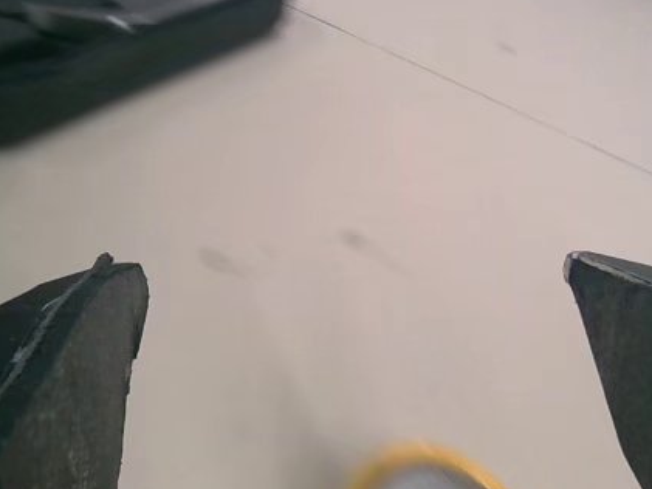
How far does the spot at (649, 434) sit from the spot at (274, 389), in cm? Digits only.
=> 10.4
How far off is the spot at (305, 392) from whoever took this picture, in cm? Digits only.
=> 16.7
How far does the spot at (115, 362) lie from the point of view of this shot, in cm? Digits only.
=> 8.3
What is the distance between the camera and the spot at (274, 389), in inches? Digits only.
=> 6.5
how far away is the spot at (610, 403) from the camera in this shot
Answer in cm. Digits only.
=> 9.0
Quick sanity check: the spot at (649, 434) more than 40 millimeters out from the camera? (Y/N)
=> Y.
